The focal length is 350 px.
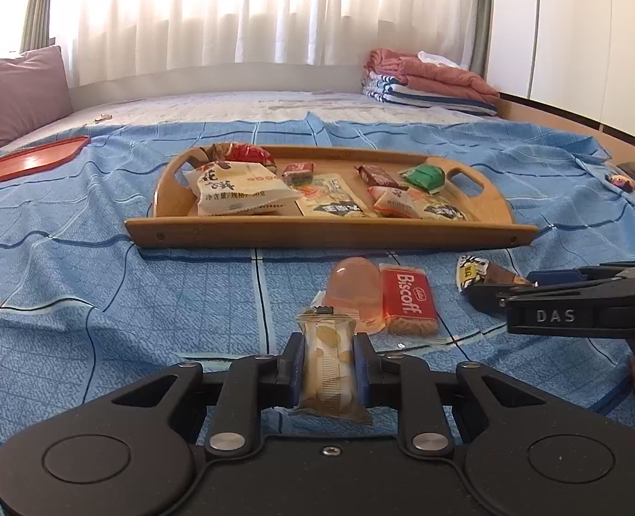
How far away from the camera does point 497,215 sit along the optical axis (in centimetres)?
32.3

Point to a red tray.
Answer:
(22, 165)

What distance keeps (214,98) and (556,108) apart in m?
1.383

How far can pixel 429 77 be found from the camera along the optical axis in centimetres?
125.8

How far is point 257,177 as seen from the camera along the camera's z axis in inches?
12.87

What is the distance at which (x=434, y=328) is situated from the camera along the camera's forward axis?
19.8cm

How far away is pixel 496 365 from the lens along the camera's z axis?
17.3 centimetres

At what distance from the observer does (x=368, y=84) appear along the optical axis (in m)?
1.564

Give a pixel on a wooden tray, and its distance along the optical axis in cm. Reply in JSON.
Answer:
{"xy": [333, 237], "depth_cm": 27.7}

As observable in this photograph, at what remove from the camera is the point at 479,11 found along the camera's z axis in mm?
1395

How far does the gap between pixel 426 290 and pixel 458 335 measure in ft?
0.131

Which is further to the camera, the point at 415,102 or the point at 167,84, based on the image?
the point at 167,84

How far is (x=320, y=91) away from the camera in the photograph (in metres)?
1.595

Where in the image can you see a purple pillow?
(13, 93)

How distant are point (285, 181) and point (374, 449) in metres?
0.342

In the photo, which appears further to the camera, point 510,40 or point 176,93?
point 176,93

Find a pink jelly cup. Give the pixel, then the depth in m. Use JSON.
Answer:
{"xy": [354, 285], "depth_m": 0.199}

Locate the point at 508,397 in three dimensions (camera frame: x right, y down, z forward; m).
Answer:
(0.051, 0.038, 0.078)

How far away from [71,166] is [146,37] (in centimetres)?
125.7

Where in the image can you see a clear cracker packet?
(329, 369)

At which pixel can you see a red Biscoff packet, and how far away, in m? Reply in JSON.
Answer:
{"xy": [407, 297], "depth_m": 0.216}

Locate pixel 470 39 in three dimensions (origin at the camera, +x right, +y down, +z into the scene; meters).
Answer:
(0.835, -1.223, 1.509)

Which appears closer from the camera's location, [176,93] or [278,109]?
[278,109]
